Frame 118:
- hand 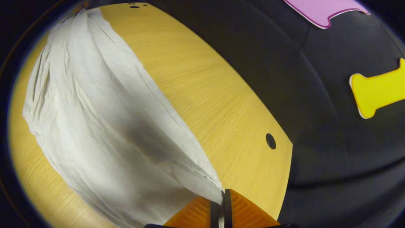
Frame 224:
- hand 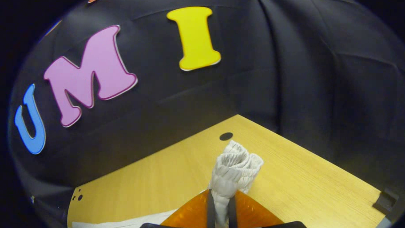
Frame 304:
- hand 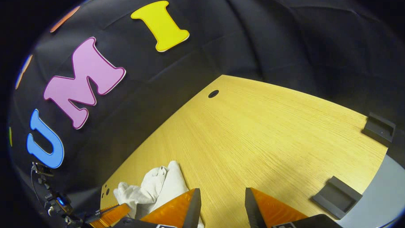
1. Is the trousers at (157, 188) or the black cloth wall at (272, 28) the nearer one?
Of the two, the trousers at (157, 188) and the black cloth wall at (272, 28), the one nearest the camera is the trousers.
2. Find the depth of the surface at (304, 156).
The estimated depth of the surface at (304, 156) from the camera is 210 mm.
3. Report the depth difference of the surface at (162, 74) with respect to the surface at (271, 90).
Relative to the camera, the surface at (162, 74) is deeper than the surface at (271, 90) by 186 mm.
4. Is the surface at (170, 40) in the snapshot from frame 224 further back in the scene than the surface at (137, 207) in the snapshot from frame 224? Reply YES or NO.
YES
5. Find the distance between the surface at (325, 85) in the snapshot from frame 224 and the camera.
From the look of it, the surface at (325, 85) in the snapshot from frame 224 is 421 mm from the camera.
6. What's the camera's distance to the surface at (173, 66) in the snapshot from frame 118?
Along the camera's viewing axis, the surface at (173, 66) in the snapshot from frame 118 is 320 mm out.
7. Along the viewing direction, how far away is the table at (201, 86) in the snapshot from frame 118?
The range from the camera to the table at (201, 86) in the snapshot from frame 118 is 334 mm.
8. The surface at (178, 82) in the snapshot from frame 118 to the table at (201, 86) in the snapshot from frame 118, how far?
The segment joining the surface at (178, 82) in the snapshot from frame 118 and the table at (201, 86) in the snapshot from frame 118 has a length of 61 mm.
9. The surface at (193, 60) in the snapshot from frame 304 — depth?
The distance from the camera to the surface at (193, 60) in the snapshot from frame 304 is 654 mm.
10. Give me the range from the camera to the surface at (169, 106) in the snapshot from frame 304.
The surface at (169, 106) in the snapshot from frame 304 has a depth from the camera of 706 mm.
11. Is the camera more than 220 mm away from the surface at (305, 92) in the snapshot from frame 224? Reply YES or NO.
YES
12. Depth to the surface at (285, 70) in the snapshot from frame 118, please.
The surface at (285, 70) in the snapshot from frame 118 has a depth from the camera of 352 mm.
